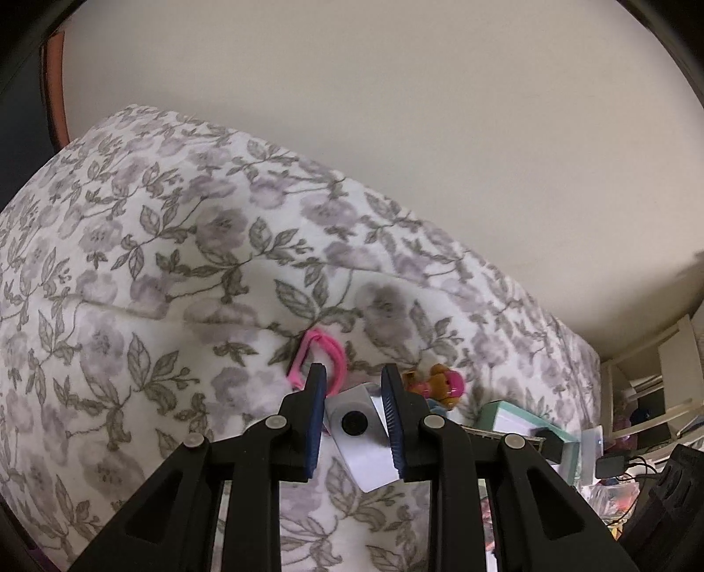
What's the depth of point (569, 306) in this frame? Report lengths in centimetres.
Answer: Approximately 41.7 centimetres.
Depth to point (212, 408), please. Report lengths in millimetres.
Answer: Approximately 197 millimetres.
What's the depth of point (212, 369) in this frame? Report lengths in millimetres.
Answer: Approximately 212 millimetres.
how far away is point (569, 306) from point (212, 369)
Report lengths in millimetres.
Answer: Approximately 603 millimetres.
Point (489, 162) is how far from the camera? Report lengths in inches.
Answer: Approximately 12.1 inches.
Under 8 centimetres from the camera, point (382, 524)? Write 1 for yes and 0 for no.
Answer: 0
